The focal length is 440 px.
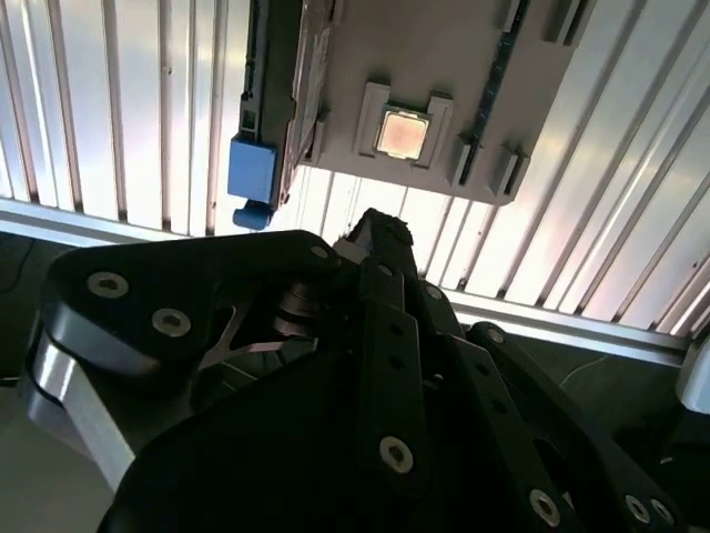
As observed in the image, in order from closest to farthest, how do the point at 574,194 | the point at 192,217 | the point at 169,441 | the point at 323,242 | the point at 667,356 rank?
the point at 169,441 → the point at 323,242 → the point at 574,194 → the point at 192,217 → the point at 667,356

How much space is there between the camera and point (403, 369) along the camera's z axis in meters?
0.086

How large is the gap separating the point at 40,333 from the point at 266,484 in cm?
4.8

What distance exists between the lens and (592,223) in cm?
37.9

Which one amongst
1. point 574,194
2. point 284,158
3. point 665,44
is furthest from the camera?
point 574,194

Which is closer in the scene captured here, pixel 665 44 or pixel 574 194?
pixel 665 44

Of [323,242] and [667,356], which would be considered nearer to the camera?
[323,242]

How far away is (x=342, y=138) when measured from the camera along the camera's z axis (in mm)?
341

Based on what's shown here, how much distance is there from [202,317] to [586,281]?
41.1 centimetres

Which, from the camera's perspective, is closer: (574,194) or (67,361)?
(67,361)

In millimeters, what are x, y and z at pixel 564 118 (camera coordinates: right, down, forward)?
(162, -111, 335)

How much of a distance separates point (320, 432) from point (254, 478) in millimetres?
14

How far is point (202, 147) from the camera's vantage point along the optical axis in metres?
0.361

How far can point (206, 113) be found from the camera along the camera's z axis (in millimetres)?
347

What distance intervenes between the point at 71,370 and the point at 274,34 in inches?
5.95

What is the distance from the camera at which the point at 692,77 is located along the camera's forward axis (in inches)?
12.42

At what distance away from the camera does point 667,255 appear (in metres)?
0.391

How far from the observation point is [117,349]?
68 millimetres

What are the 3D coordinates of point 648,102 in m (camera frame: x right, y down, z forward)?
(0.221, -0.120, 0.326)

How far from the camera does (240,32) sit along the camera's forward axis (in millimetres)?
315

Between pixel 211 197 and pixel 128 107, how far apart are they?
94 millimetres

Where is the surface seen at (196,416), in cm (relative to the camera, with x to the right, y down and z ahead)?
(-2.3, 2.3, 6.6)

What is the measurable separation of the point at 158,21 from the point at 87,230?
0.665ft
